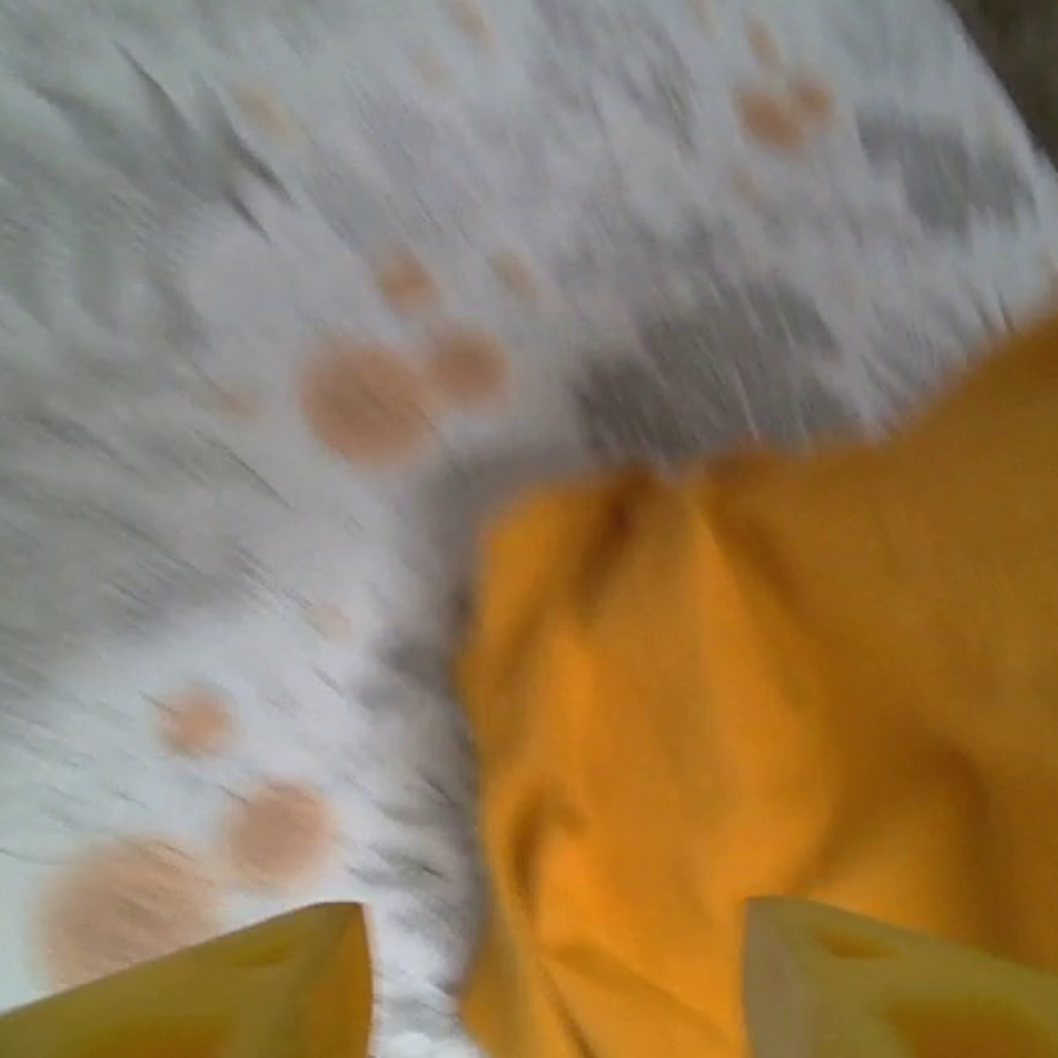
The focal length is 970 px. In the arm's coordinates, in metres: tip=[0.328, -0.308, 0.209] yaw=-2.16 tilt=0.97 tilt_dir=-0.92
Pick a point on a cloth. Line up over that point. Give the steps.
Cloth: pixel (737, 668)
Going straight down, the gripper lands at: (257, 1011)
Gap right in the picture ~ 0.100 m
Gap up in the picture ~ 0.079 m
Picture right, in the arm's axes = (cos(yaw), sin(yaw)) = (cos(-2.16), sin(-2.16)) = (-0.556, -0.831)
Picture up, in the arm's axes = (-sin(yaw), cos(yaw)) = (0.831, -0.556)
Move = gap right * picture right + gap up * picture up = 0.100 * (-0.556, -0.831) + 0.079 * (0.831, -0.556) = (0.010, -0.127) m
New position = tip + move = (0.328, -0.308) + (0.010, -0.127) = (0.338, -0.435) m
Length of the move = sqrt(0.010**2 + (-0.127)**2) = 0.127 m
Lined up before the move (within 0.02 m)? 0.127 >= 0.02, so no
